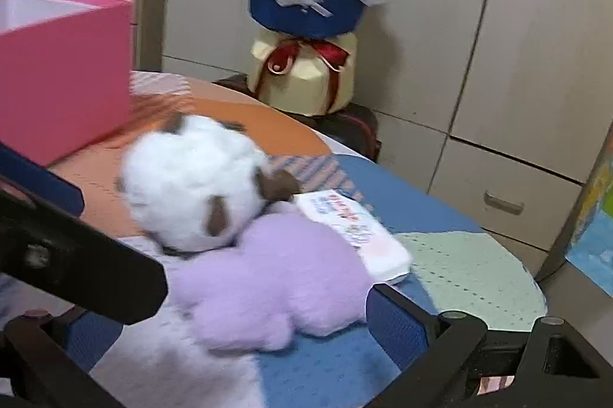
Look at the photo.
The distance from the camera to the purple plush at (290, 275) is 0.212 m.
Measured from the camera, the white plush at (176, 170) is 0.223 m away.
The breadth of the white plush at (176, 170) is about 0.074 m.
